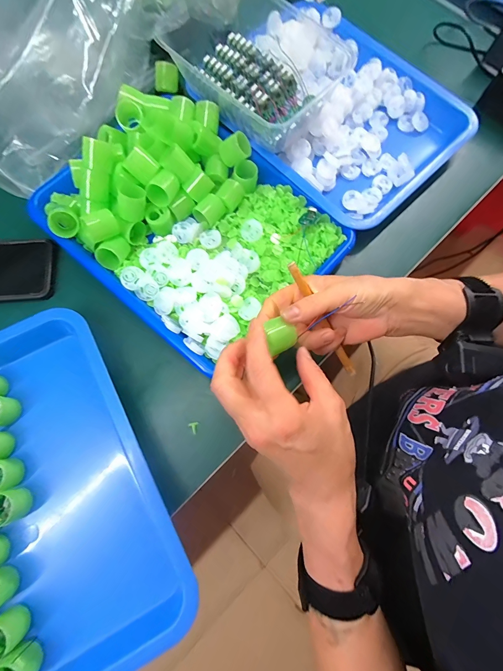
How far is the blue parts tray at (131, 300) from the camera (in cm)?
35.9
